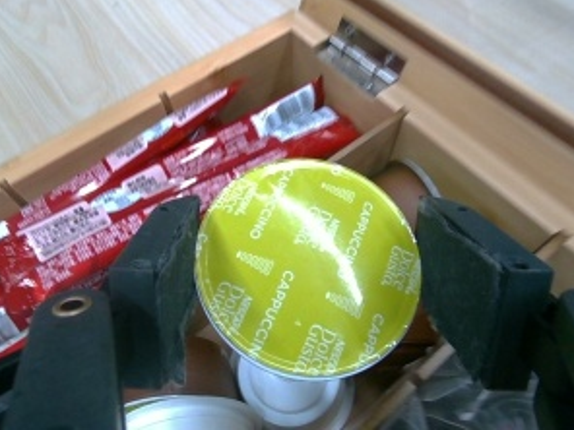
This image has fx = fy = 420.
**What does the yellow cappuccino capsule near [307, 264] measure across? I need it in centimeters. Not visible? Then just say 'null'.**
roughly 4.5 cm

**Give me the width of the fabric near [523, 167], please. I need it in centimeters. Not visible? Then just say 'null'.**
null

